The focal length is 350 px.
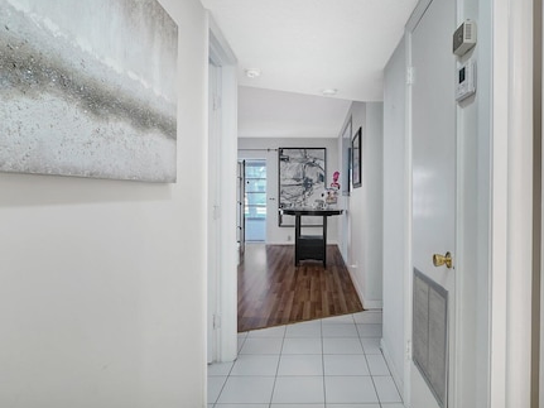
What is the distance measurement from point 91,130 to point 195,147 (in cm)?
80

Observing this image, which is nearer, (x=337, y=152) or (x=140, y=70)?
(x=140, y=70)

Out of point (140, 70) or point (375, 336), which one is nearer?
point (140, 70)

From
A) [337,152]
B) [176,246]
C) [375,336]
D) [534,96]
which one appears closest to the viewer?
[534,96]

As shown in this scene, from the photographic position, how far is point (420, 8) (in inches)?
61.3

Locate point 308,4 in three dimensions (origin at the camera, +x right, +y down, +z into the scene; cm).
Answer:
(18, -96, 166)

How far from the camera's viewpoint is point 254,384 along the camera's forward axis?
2.18m

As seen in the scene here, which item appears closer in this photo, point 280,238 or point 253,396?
point 253,396

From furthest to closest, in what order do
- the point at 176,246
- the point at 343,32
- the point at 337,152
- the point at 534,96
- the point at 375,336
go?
the point at 337,152 > the point at 375,336 > the point at 343,32 > the point at 176,246 > the point at 534,96

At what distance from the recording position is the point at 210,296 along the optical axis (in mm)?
2464

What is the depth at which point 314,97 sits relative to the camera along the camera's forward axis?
429 cm

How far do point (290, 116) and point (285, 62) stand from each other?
2.92 meters

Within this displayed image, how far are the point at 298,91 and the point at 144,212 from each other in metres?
2.31

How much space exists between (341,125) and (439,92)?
4779 mm

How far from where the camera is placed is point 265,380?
87.3 inches

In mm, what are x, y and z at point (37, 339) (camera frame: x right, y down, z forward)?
(-468, 273, 804)

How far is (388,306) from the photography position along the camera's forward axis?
2411 millimetres

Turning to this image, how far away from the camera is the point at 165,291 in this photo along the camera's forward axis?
4.58ft

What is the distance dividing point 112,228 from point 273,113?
14.4 ft

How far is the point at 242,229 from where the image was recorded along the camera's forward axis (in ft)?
22.5

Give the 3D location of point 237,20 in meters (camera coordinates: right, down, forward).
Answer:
(-0.17, -0.99, 1.91)

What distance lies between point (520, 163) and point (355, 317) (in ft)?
8.62

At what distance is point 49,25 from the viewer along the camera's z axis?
75 cm
